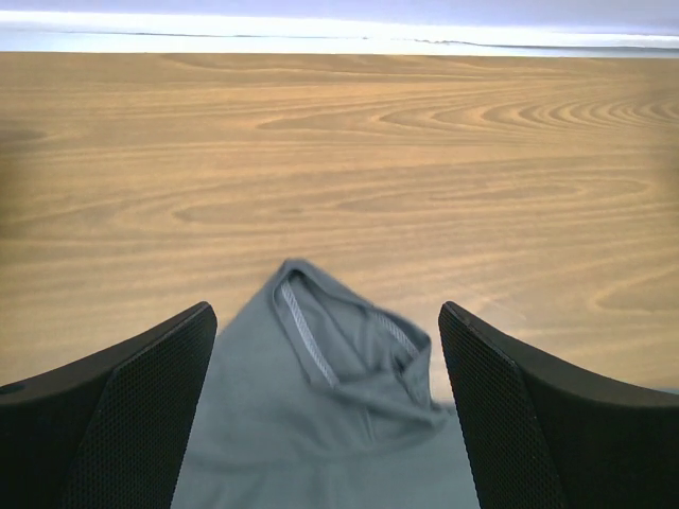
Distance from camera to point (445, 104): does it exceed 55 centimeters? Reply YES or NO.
NO
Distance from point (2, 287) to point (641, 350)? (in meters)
0.444 meters
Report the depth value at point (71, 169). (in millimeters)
287 millimeters
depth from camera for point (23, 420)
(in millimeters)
62 millimeters
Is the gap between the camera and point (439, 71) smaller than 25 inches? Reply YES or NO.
YES
